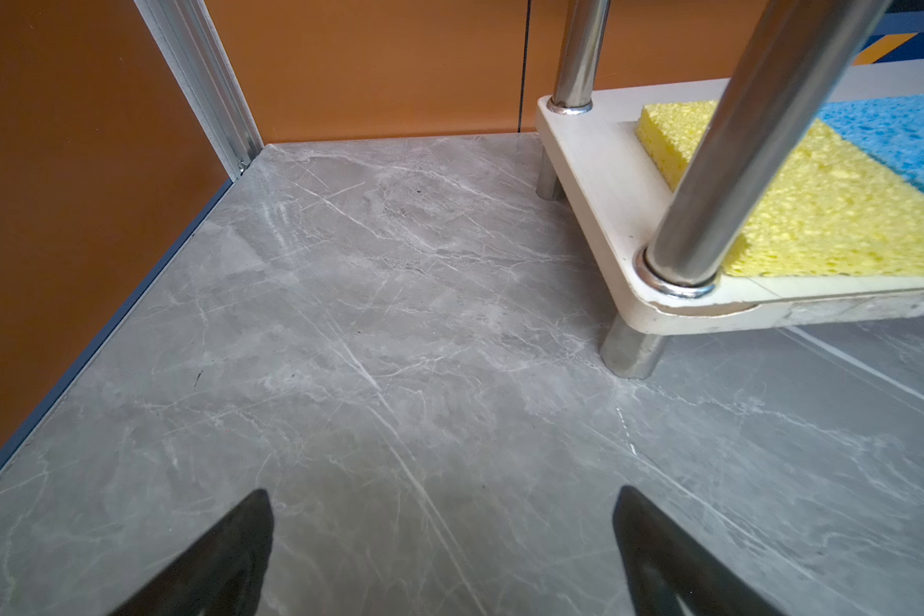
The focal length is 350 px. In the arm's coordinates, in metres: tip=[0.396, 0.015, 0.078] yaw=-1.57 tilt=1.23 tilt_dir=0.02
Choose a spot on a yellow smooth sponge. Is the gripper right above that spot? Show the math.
Yellow smooth sponge: at (838, 218)
Going straight down, the gripper lands at: (450, 562)
Gap right in the image ≈ 0.150 m
Gap up in the image ≈ 0.082 m
Image right, in the arm's axes = (cos(yaw), sin(yaw)) = (cos(-1.57), sin(-1.57)) = (0.001, -1.000)
Image up, in the arm's axes = (-sin(yaw), cos(yaw)) = (1.000, 0.001)
Move = gap right × image right + gap up × image up = 0.150 × (0.001, -1.000) + 0.082 × (1.000, 0.001) = (0.082, -0.150) m
New position = tip + move = (0.396, 0.015) + (0.082, -0.150) = (0.478, -0.135) m
Distance to move = √(0.082² + (-0.150)²) = 0.171 m
Lined up (within 0.02 m)? 0.171 ≥ 0.02, so no
